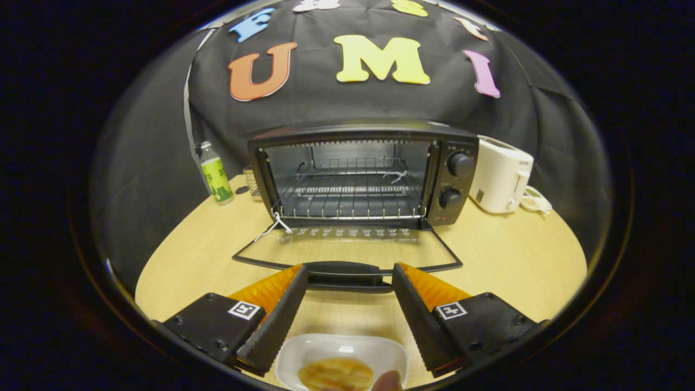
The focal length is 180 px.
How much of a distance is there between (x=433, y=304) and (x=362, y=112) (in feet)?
1.957

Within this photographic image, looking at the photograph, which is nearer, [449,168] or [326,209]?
[449,168]

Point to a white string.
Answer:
(275,224)

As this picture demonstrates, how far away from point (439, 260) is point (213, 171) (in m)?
0.535

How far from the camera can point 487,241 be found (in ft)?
0.818

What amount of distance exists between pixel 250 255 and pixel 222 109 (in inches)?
26.21

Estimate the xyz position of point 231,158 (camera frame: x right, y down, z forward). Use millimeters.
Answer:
(-498, -208, 586)

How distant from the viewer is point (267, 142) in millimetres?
205

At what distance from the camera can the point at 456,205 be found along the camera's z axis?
9.40 inches

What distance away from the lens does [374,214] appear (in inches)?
11.38

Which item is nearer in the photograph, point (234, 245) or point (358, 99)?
point (234, 245)

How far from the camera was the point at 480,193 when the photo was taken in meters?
0.321

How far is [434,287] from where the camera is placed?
3.76 inches

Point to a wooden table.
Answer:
(516, 254)

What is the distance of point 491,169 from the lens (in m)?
0.272

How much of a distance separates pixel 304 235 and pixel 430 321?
27.3 centimetres

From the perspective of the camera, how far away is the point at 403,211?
0.939 feet

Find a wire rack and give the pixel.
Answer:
[351, 209]

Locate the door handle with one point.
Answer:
(347,270)

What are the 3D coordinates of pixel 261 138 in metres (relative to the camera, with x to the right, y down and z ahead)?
(-0.123, -0.100, 0.204)

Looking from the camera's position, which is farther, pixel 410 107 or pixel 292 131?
pixel 410 107
